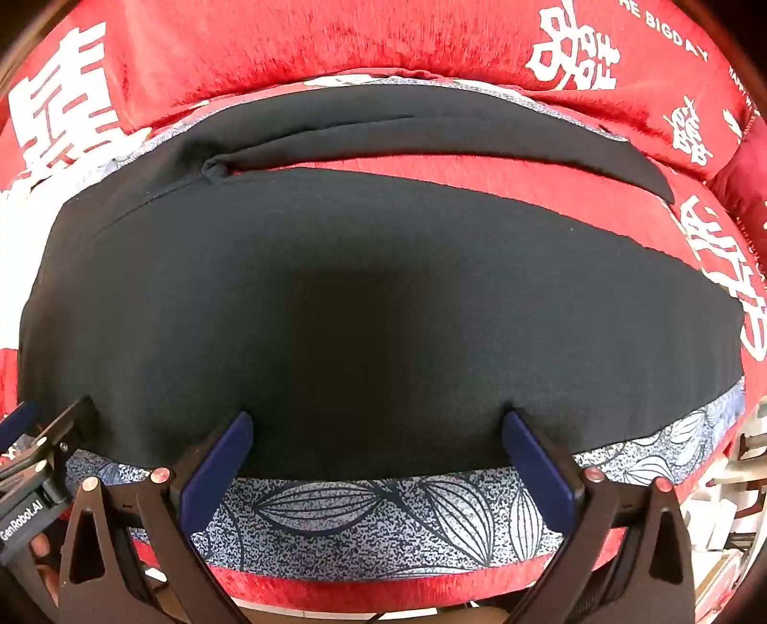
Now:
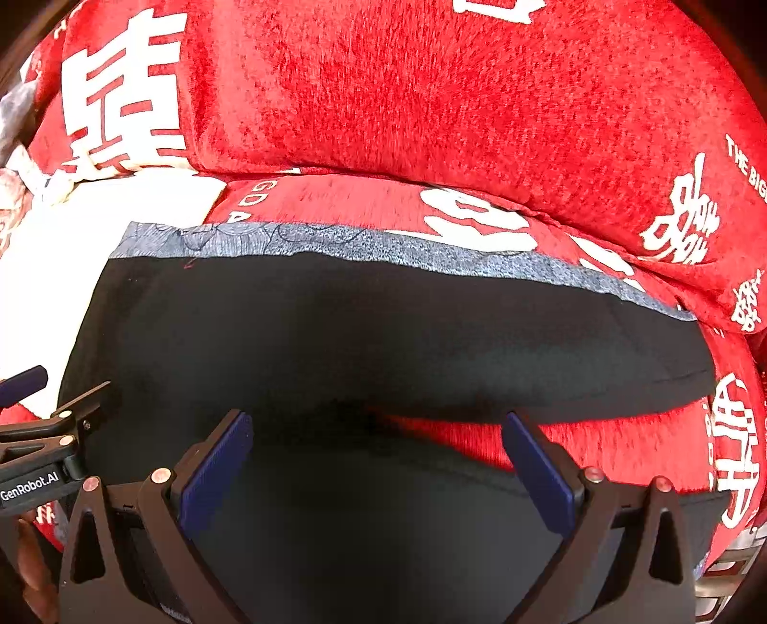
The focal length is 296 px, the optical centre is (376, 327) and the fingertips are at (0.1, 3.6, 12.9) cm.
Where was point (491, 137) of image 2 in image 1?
[344, 19]
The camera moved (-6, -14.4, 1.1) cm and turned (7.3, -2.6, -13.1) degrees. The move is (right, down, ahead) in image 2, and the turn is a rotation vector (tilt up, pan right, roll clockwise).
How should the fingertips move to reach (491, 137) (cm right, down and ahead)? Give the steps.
Match in image 1: (344, 19)
Lens distortion: too large to triangulate
Estimated depth ≈ 22.9 cm
Right of the camera ≈ 11.2 cm
Down from the camera ≈ -18.5 cm
Offset = (right, down, depth) - fingertips = (11.2, -18.5, 22.9) - (0.1, 3.6, 12.9) = (11.1, -22.1, 10.0) cm
Between the fingers? no
